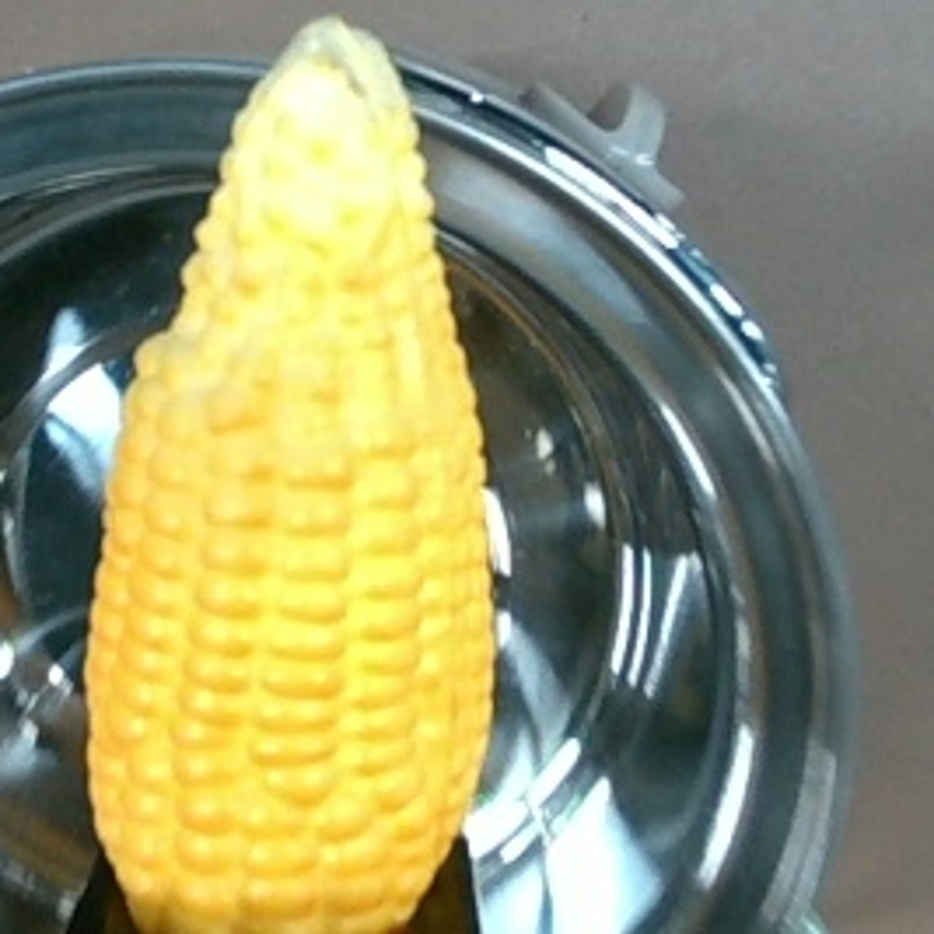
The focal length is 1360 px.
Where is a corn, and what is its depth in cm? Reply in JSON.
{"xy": [292, 578], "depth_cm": 12.9}
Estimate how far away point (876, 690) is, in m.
0.381
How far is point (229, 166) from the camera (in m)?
0.135
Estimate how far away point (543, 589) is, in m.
0.326
